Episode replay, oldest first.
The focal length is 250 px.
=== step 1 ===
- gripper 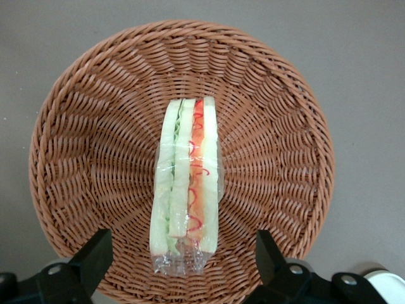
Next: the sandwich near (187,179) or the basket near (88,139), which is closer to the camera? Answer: The sandwich is the nearer one.
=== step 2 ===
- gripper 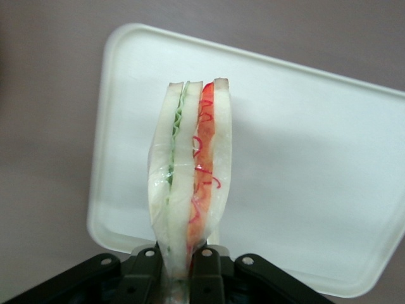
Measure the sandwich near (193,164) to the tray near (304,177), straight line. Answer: Roughly 21.1 cm.
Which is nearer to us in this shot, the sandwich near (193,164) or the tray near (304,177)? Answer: The sandwich is closer to the camera.
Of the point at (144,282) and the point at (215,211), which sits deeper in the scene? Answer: The point at (215,211) is the farther one.
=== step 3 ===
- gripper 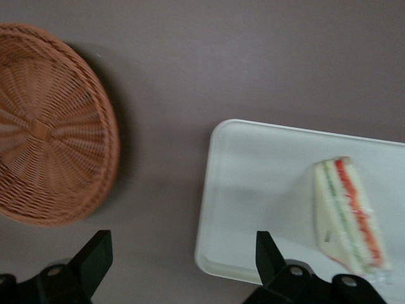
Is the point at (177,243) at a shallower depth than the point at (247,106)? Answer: no
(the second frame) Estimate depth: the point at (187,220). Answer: It's about 11.5 cm away.
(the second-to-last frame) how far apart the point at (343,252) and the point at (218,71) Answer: roughly 28.3 cm
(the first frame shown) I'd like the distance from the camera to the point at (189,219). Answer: 17.5 cm or so.
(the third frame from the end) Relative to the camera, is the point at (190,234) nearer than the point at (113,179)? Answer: yes
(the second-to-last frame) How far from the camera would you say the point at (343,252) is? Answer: It's roughly 32.3 cm from the lens.
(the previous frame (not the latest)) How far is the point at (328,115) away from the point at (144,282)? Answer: About 25.7 cm, straight-line.
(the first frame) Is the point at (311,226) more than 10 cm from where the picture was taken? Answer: yes
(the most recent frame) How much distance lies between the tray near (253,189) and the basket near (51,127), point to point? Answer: roughly 33.3 cm
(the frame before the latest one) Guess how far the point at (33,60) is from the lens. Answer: Approximately 25.8 cm.
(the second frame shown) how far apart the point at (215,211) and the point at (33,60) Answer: It's about 26.4 cm.
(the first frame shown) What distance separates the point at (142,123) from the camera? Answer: It's 26.9 cm away.
